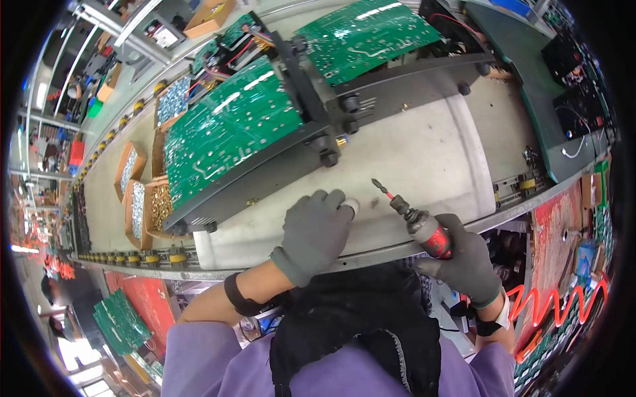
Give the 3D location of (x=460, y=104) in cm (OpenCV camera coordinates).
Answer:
(27.7, -17.0, 28.7)

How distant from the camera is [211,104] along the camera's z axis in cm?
26.2

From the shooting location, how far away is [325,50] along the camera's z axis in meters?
0.273

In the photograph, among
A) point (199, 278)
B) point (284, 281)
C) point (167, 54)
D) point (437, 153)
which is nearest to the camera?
point (284, 281)

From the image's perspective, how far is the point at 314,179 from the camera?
0.323 meters

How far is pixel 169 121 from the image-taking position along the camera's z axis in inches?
16.62

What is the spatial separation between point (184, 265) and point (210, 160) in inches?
13.24

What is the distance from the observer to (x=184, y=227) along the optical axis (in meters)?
0.255

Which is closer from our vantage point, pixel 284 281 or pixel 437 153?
pixel 284 281

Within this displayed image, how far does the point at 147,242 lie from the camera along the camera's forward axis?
1.528 feet

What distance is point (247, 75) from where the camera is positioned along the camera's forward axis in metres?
0.254

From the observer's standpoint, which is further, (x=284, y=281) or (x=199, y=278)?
(x=199, y=278)

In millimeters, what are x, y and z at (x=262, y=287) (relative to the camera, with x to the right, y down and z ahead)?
(-69, 122, 238)

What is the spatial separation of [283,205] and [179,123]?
24.1 cm

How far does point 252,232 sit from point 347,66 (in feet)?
1.039

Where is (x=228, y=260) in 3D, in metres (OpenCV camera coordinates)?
(-0.167, 0.130, 0.350)

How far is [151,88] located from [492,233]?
4.754 feet

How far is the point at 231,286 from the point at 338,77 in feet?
1.120

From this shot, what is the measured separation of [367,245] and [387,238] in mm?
34

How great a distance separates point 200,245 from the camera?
365mm

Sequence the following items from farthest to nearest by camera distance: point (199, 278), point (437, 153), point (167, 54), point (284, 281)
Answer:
point (167, 54)
point (199, 278)
point (437, 153)
point (284, 281)

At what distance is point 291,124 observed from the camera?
0.222 m
